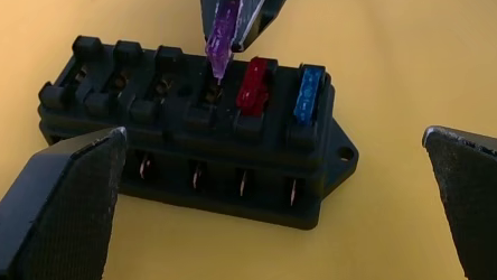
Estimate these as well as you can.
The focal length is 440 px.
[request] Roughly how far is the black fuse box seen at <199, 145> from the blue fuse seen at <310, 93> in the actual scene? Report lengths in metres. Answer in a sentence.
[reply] The distance from the black fuse box seen at <199, 145> to the blue fuse seen at <310, 93> is 0.036 m.
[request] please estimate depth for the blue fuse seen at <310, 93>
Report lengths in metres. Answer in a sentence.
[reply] The range from the camera to the blue fuse seen at <310, 93> is 0.126 m.
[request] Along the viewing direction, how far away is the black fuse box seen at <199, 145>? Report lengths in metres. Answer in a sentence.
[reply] The range from the camera to the black fuse box seen at <199, 145> is 0.129 m.
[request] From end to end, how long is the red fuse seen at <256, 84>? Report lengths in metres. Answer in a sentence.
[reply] Tip to tip, the red fuse seen at <256, 84> measures about 0.019 m.
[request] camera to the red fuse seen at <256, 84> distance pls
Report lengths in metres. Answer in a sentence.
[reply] Relative to the camera, the red fuse seen at <256, 84> sits at a depth of 0.131 m.
